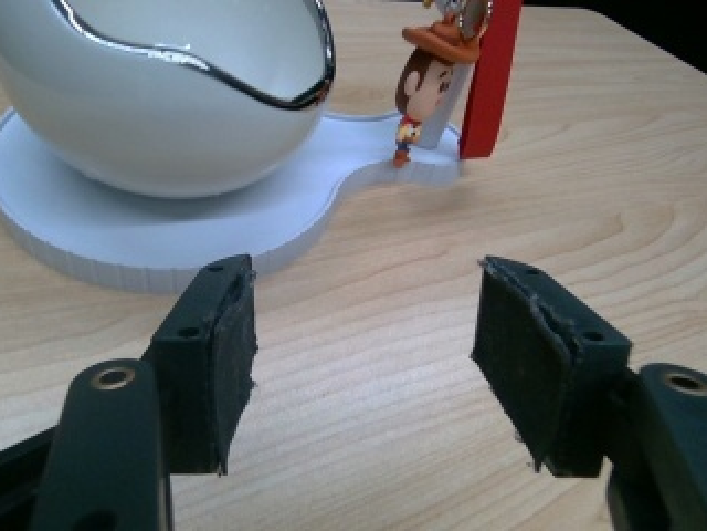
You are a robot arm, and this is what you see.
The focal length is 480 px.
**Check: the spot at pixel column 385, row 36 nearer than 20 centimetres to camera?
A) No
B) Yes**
A) No

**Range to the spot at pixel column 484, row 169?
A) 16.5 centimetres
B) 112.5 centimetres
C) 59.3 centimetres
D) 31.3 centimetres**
D) 31.3 centimetres

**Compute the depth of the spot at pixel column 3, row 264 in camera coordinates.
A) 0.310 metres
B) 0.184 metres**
B) 0.184 metres

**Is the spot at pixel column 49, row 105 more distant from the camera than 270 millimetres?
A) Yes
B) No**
B) No

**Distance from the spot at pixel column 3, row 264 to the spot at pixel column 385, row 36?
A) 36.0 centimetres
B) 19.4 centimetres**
A) 36.0 centimetres

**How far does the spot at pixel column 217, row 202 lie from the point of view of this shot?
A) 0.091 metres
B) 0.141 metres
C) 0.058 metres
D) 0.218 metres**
D) 0.218 metres

